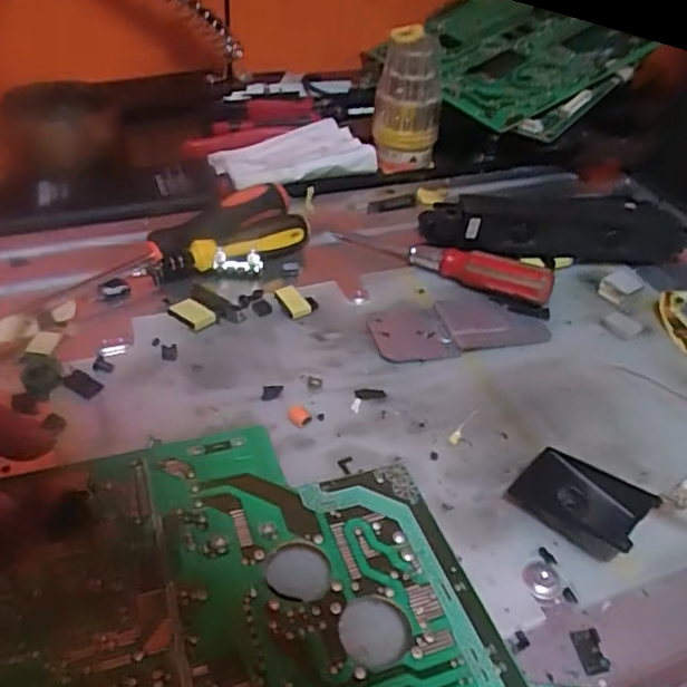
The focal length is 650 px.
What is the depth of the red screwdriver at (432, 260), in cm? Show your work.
Opposite edges: (329, 231), (553, 288)
Physical span across the view: about 13.2 cm
Span in the image = sqrt((553 - 329)^2 + (288 - 231)^2) = 231 px
Distance = focal length * physical span / span in the image = 650 * 13.2 / 231 = 37.1 cm
